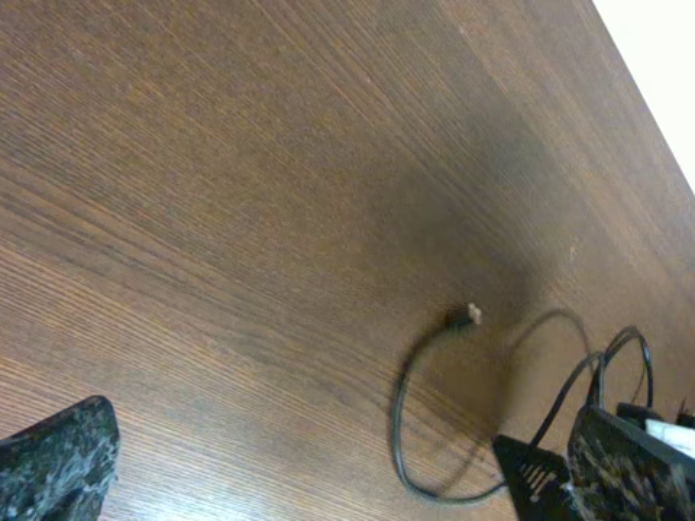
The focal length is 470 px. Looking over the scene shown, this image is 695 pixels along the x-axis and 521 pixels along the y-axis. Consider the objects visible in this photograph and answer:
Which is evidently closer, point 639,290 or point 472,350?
point 472,350

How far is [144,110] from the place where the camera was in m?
0.243

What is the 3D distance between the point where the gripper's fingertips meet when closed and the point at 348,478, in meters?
0.273

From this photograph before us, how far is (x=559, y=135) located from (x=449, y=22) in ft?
0.515

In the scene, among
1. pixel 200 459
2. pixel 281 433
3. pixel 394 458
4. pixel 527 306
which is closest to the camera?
pixel 200 459

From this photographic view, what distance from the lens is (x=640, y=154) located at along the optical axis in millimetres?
504

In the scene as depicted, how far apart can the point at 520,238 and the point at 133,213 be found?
31.2cm

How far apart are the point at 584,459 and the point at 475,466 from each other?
359mm

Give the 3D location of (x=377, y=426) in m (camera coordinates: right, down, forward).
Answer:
(0.022, 0.123, 0.348)

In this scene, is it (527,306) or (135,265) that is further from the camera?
(527,306)

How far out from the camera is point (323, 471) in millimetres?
327

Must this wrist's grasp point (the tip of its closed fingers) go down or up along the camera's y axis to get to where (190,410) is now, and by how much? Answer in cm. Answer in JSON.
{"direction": "down", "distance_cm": 5.3}

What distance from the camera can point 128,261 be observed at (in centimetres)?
24.7

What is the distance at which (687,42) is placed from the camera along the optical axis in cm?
41.8

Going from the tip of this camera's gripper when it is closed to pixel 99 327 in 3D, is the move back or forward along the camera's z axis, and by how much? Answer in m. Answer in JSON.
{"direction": "forward", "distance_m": 0.147}

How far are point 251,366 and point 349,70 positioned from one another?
0.199 m

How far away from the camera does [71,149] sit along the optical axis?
0.747 ft

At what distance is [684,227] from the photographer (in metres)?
0.579

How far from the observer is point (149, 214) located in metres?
0.250

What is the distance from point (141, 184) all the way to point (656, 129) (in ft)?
1.765

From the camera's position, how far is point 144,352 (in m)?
0.255

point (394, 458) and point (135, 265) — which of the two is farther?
point (394, 458)

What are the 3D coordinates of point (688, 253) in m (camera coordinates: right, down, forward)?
(0.437, -0.008, 0.592)

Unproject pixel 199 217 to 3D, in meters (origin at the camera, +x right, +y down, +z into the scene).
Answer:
(-0.083, -0.024, 0.264)

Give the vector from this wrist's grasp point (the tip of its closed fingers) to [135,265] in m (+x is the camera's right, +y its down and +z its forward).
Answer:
(-0.112, -0.031, 0.153)

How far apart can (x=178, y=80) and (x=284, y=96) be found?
0.061 meters

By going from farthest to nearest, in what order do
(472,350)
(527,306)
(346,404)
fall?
(527,306) → (472,350) → (346,404)
